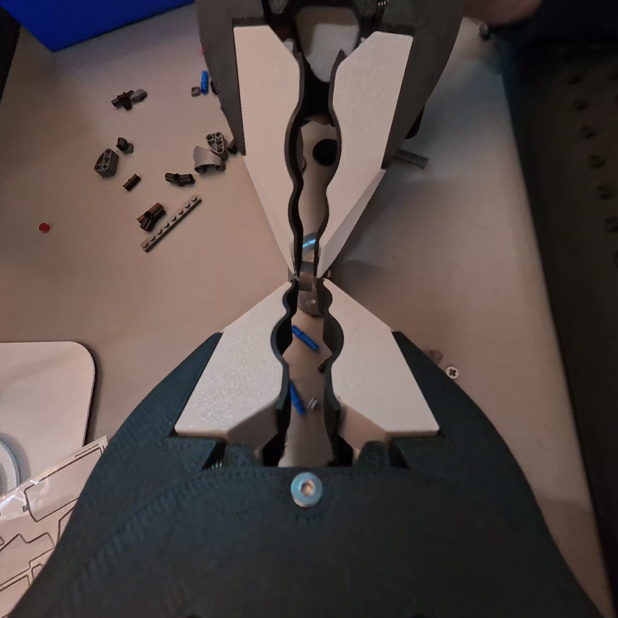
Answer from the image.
Between the spot at x=108, y=88 and the spot at x=617, y=21, the greater distance from the camera belongs to the spot at x=108, y=88.
The spot at x=601, y=62 lies at roughly 17 centimetres from the camera.
The distance from the camera to the spot at x=511, y=108 comes out to 20 centimetres.
Seen from the camera, the spot at x=110, y=227 lies at a depth of 23 centimetres.
Measured in 3D, the distance from the spot at x=110, y=227 to the spot at x=511, y=108 is 34 centimetres.
The distance of the spot at x=108, y=88 from the spot at x=149, y=20 is about 9 centimetres.
Relative to the camera, the spot at x=8, y=107 sits at a depth of 29 centimetres.
